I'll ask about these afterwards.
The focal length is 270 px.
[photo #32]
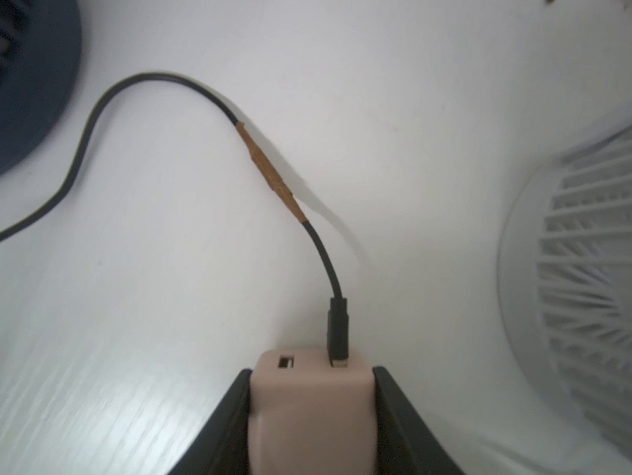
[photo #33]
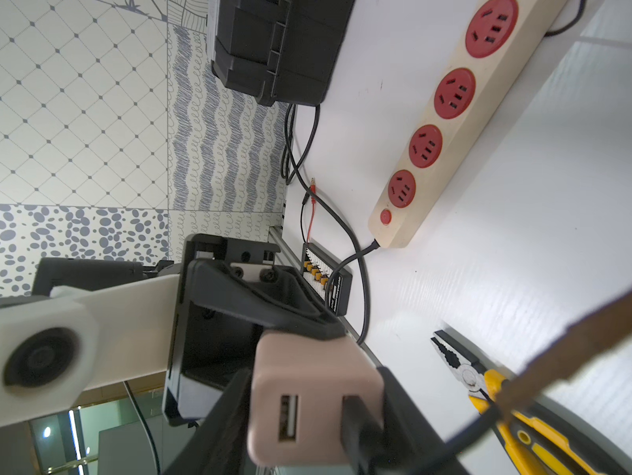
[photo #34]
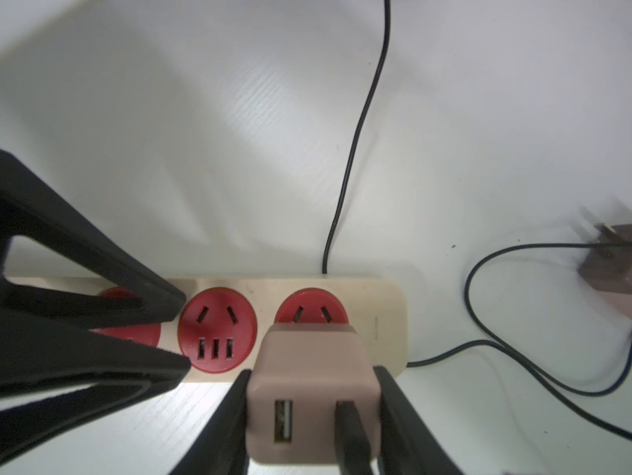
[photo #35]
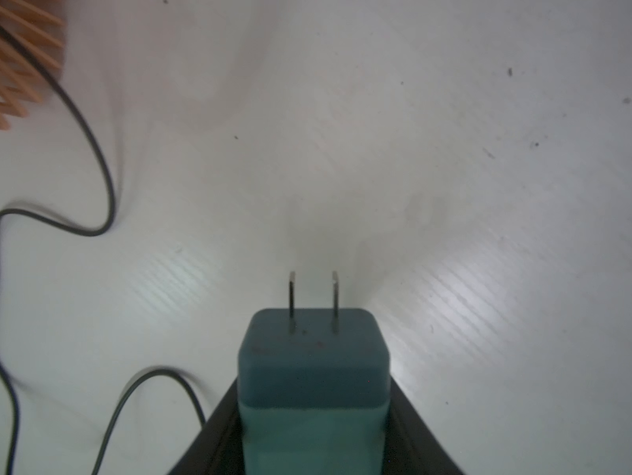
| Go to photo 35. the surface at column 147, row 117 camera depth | 13.3 cm |
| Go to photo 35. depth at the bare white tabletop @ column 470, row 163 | 11.6 cm |
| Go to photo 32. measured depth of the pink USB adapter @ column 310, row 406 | 7.7 cm |
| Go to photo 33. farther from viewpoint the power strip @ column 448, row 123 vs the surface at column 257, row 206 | the surface at column 257, row 206 |
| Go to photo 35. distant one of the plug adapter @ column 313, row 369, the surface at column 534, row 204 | the surface at column 534, row 204 |
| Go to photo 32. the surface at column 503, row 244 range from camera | 12.0 cm |
